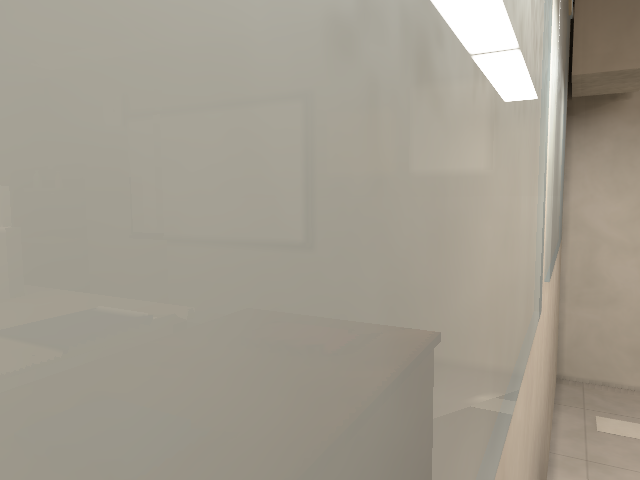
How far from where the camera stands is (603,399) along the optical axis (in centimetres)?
329.0

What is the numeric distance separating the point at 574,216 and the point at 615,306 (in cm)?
70.5

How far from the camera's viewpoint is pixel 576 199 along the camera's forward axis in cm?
351.0

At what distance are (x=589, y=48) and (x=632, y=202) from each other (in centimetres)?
120.9

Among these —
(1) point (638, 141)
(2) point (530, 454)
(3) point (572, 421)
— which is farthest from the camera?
(1) point (638, 141)

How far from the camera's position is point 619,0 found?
105.27 inches

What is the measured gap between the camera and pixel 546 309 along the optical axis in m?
1.589

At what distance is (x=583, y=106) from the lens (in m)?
3.442

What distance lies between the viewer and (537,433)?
135.7 centimetres

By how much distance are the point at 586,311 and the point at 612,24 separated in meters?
1.963

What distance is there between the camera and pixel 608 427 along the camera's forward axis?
9.466ft

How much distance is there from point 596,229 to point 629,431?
1.376 metres

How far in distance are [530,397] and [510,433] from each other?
407 millimetres

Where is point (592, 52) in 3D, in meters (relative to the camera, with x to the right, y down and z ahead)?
(1.569, -1.080, 2.753)

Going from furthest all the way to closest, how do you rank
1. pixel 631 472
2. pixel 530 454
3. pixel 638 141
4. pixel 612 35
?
pixel 638 141
pixel 612 35
pixel 631 472
pixel 530 454

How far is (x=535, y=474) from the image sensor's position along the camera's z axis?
4.401ft

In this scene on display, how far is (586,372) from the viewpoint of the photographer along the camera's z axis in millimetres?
3571

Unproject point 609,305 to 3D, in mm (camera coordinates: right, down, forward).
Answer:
(2098, 475, 3467)

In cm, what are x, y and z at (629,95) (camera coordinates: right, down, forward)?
(214.1, -100.0, 330.9)

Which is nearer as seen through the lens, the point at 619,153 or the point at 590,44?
the point at 590,44

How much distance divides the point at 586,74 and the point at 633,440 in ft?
6.974

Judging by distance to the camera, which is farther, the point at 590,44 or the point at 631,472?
the point at 590,44

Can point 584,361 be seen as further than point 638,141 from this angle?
Yes
